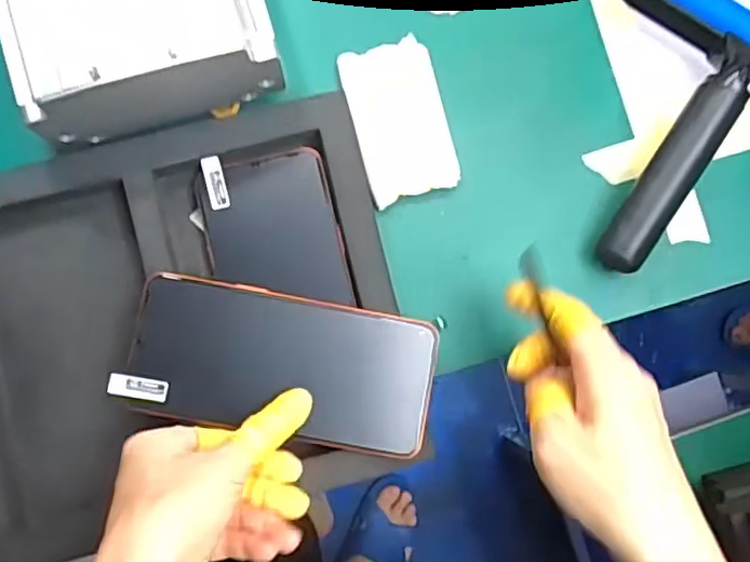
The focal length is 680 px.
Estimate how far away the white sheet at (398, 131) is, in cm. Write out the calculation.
Edge pixels: (381, 44), (423, 194)
Physical size ≈ 9.6 cm
Size in pixels = sqrt((423 - 381)^2 + (194 - 44)^2) = 156 px
Depth = focal length * physical size / size in pixels = 680 * 9.6 / 156 = 41.8 cm
